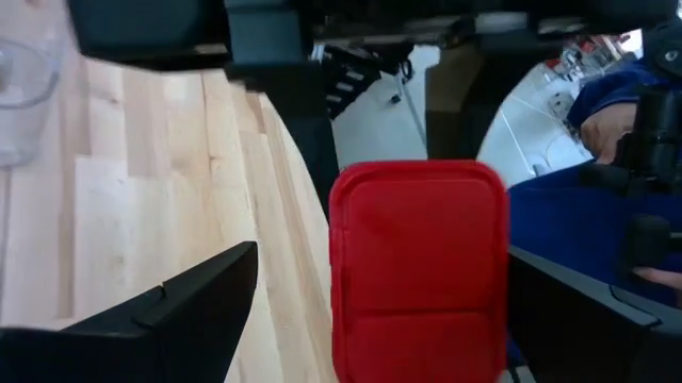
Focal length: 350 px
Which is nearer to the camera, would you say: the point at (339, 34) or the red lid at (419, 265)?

The red lid at (419, 265)

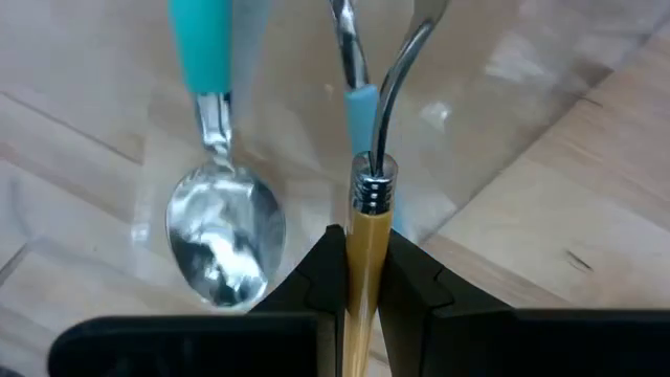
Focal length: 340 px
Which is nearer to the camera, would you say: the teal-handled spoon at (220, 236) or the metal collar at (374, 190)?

The metal collar

